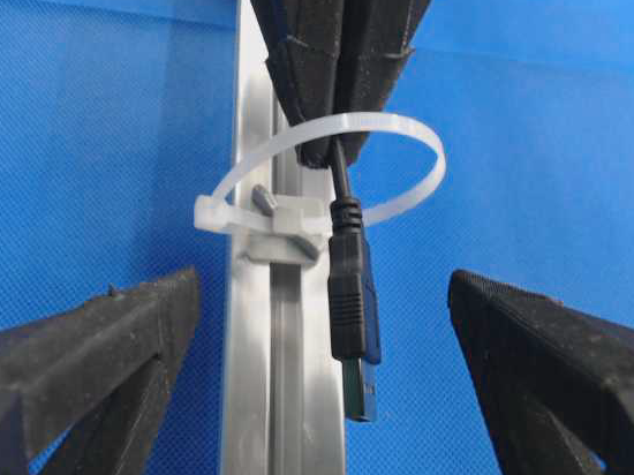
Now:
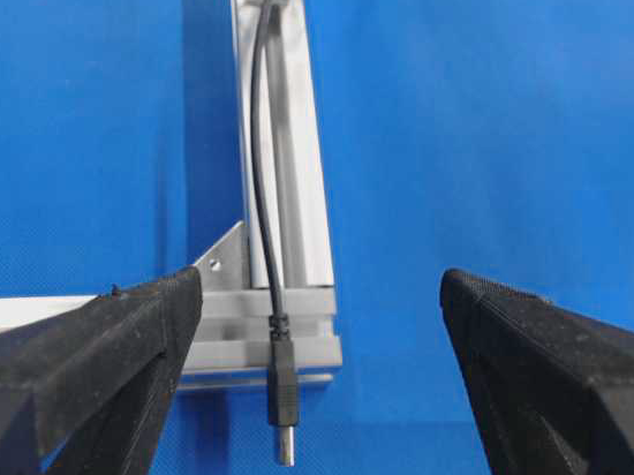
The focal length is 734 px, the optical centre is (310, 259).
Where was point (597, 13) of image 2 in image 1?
out of view
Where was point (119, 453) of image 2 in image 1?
on the gripper
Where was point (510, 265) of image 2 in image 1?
out of view
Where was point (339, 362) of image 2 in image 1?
out of view
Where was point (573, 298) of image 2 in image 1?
out of view
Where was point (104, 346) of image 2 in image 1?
on the gripper
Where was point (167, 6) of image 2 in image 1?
[129, 220]
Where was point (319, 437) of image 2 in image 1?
out of view
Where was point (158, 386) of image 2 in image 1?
on the gripper
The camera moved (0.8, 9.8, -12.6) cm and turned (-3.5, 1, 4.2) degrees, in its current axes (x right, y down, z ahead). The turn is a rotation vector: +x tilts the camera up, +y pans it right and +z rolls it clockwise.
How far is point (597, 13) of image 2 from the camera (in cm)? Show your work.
In image 1: out of view, so can't triangulate
Depth: about 39.3 cm
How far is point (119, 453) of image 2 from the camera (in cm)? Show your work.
In image 1: it moves with the camera, so can't triangulate
Depth: about 12.0 cm
